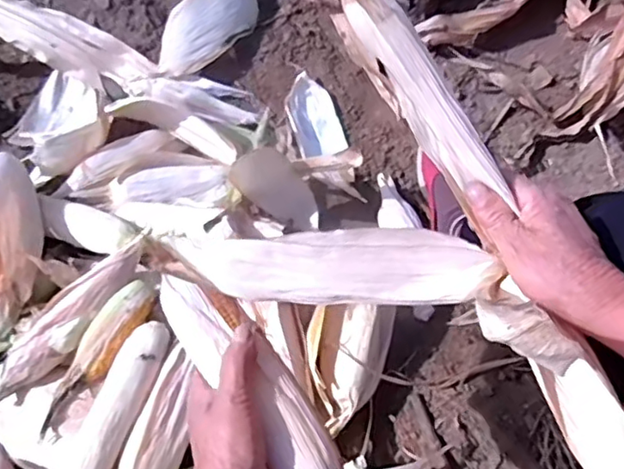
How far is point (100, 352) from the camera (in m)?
0.719
